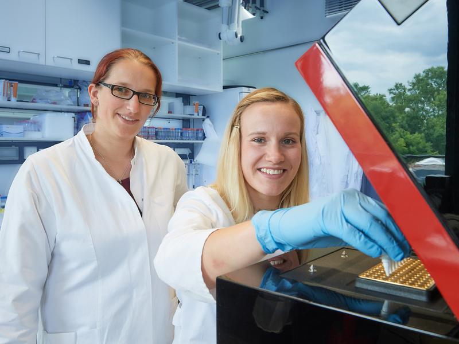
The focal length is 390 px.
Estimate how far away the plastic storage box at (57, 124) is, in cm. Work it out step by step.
Opposite edges: (40, 125), (74, 125)
Real size ≈ 24.0 cm
Apparent size = 74 − 40 = 34 px
Distance = focal length × real size / apparent size = 390 × 24.0 / 34 = 275.3 cm
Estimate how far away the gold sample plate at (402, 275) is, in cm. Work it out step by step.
Opposite edges: (362, 273), (435, 286)
Real size ≈ 11.6 cm
Apparent size = √((435 − 362)² + (286 − 273)²) = 74 px
Distance = focal length × real size / apparent size = 390 × 11.6 / 74 = 61.1 cm
